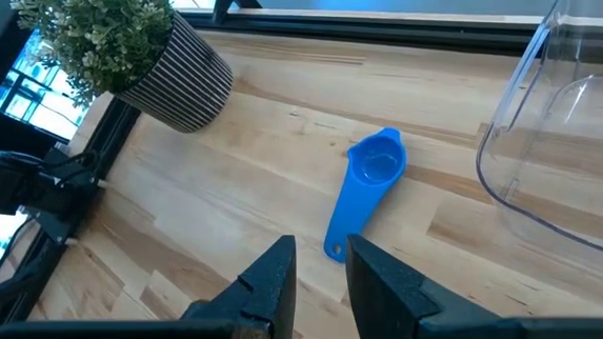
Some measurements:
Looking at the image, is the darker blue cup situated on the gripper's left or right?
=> Right
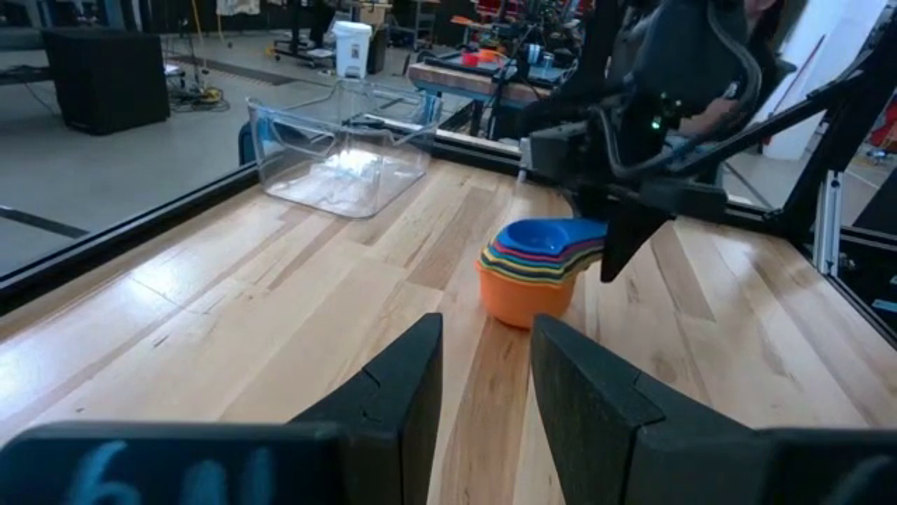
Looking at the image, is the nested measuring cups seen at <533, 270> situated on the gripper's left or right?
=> Right
